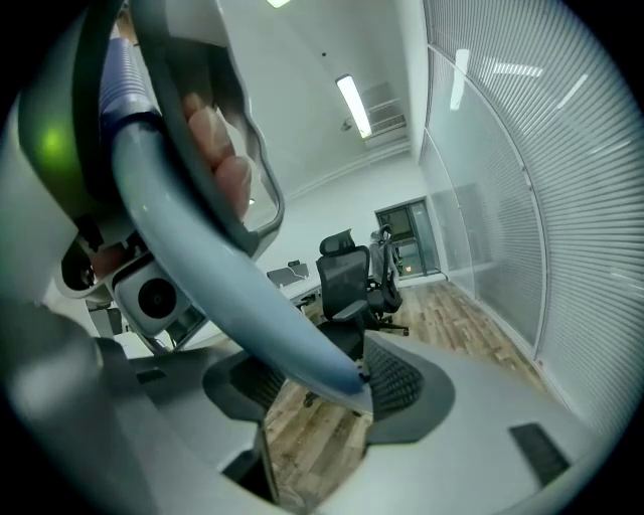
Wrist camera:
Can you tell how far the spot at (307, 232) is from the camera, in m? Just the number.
4.32
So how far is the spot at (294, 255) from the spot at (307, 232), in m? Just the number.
0.85
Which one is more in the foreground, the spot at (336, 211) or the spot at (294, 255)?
spot at (336, 211)
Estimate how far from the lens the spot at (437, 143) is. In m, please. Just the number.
1.49
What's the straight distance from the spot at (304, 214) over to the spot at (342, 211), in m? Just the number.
1.14
